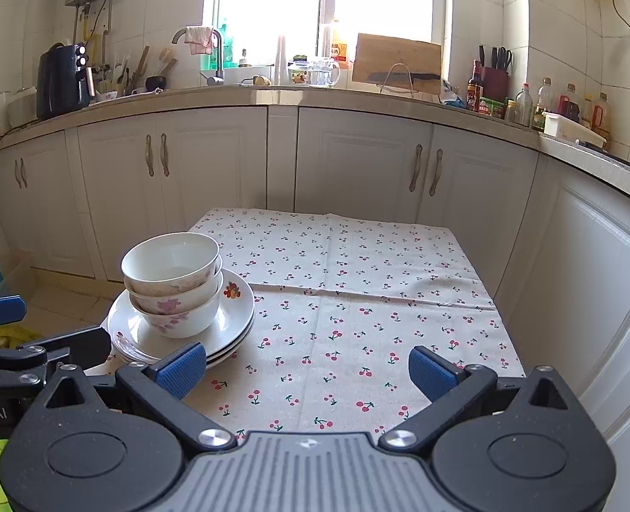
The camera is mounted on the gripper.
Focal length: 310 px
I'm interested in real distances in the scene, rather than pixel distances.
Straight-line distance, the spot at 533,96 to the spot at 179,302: 1288 mm.
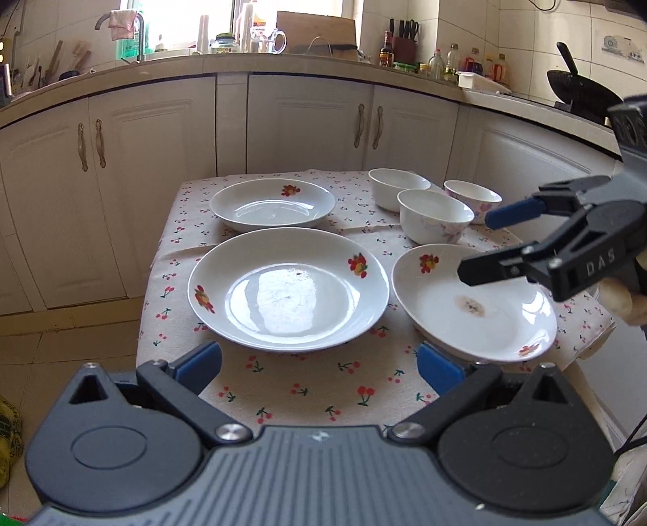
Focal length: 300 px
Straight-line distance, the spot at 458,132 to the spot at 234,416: 1131 mm.
